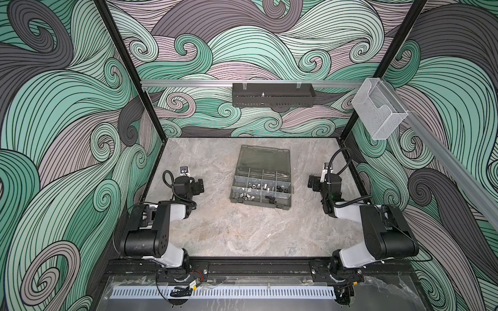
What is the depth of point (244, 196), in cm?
95.2
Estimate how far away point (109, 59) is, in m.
0.788
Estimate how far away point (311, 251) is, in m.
0.806
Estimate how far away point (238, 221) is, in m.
0.885
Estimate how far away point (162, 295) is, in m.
0.701
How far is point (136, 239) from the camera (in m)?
0.447
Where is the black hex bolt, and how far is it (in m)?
(271, 200), 0.934 m
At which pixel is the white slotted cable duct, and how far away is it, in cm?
(194, 292), 71.2 cm
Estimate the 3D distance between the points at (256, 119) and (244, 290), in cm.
86.5
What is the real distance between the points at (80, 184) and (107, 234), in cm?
25.8
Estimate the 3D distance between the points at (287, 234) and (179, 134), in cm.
90.0
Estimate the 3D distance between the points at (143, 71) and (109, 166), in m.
0.488
